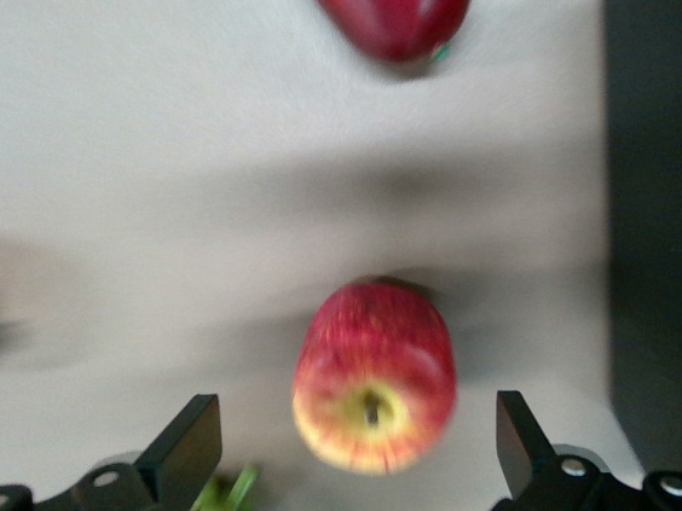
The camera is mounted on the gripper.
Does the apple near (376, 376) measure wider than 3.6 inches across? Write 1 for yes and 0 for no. 0
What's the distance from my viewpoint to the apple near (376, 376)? Around 6.7 inches
